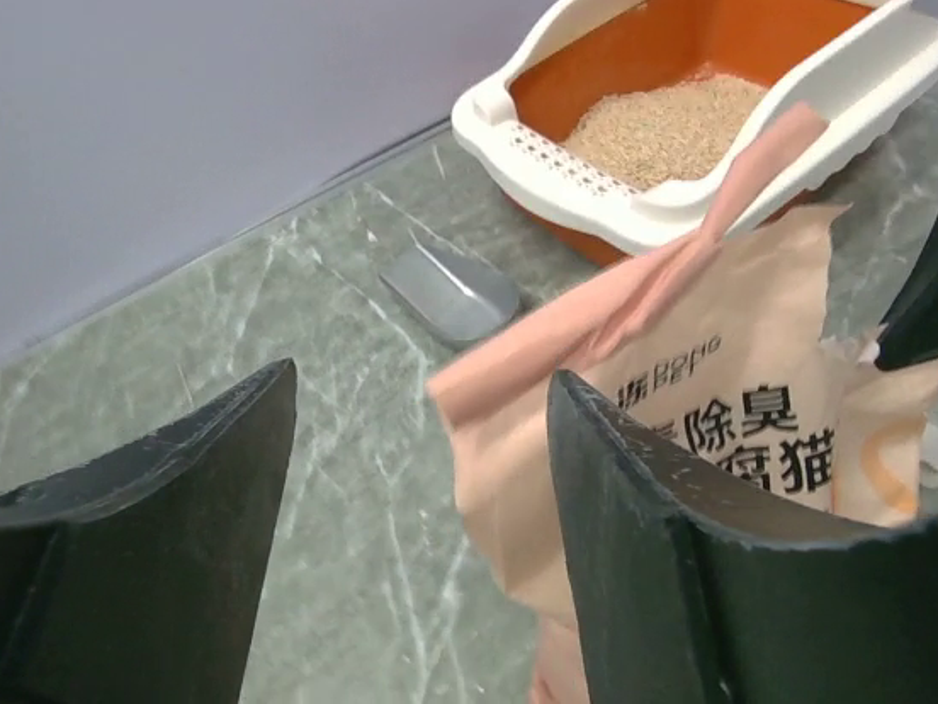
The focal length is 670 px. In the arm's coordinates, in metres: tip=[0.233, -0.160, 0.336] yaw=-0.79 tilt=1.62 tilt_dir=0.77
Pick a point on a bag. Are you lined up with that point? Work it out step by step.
Bag: pixel (697, 334)
Going straight down, the gripper lands at: (530, 703)
Error right in the picture ~ 0.086 m
Error up in the picture ~ 0.071 m
Picture right, in the arm's axes = (cos(yaw), sin(yaw)) = (cos(-0.79), sin(-0.79)) = (0.704, -0.710)
Picture up, in the arm's axes = (-sin(yaw), cos(yaw)) = (0.710, 0.704)
Move = error right * picture right + error up * picture up = 0.086 * (0.704, -0.710) + 0.071 * (0.710, 0.704) = (0.111, -0.011) m
New position = tip + move = (0.233, -0.160) + (0.111, -0.011) = (0.344, -0.171) m
Length of the move = sqrt(0.111**2 + (-0.011)**2) = 0.112 m
Lined up (within 0.02 m)? 0.112 >= 0.02, so no
